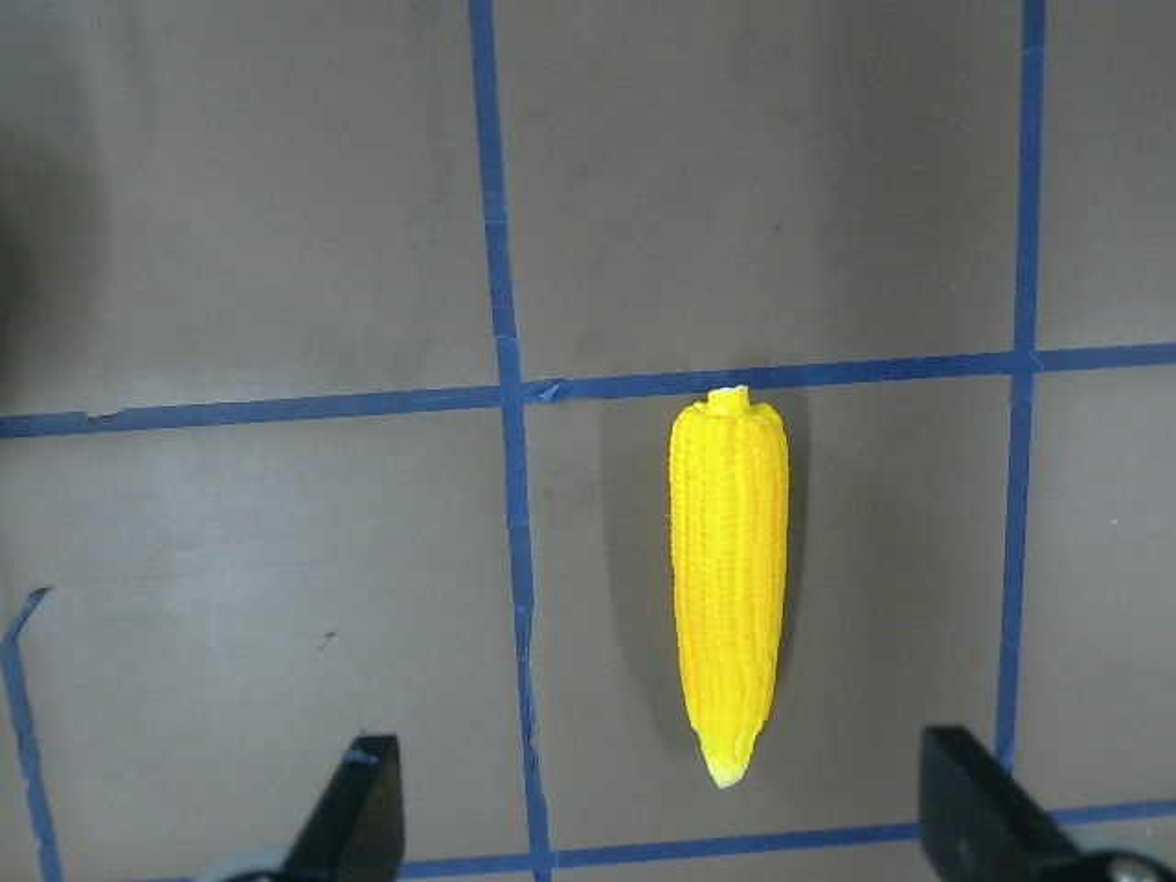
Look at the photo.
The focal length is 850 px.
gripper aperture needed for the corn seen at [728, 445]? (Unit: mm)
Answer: About 47 millimetres
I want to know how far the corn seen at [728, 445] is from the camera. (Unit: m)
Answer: About 0.349 metres
